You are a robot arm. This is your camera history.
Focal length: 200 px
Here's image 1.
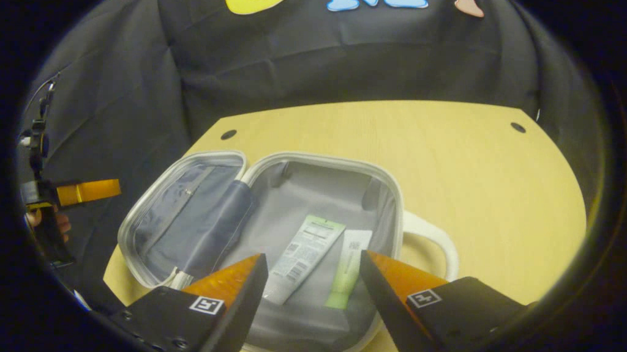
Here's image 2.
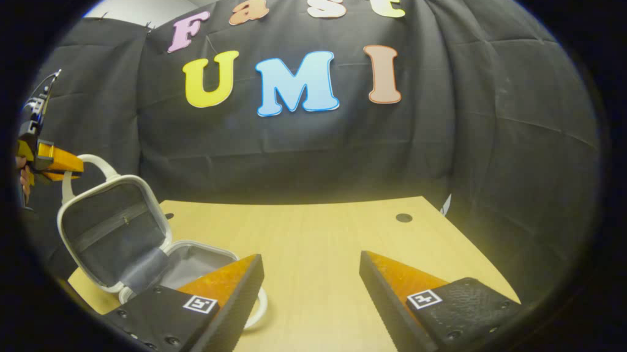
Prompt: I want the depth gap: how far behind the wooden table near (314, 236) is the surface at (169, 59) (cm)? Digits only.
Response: 18.1

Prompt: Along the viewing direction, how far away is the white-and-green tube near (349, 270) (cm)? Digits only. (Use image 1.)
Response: 20.2

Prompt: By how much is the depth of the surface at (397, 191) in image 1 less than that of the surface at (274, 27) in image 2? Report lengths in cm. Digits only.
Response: 45.6

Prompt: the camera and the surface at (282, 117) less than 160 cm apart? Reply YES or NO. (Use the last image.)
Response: YES

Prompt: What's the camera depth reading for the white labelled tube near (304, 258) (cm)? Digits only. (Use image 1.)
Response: 22.7

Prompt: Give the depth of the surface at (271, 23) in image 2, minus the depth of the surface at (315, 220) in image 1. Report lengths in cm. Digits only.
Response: 38.1

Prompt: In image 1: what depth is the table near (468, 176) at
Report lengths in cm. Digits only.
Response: 27.8

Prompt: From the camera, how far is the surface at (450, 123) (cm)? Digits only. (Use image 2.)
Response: 70.0

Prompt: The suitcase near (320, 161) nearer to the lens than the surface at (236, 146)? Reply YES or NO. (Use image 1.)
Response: YES

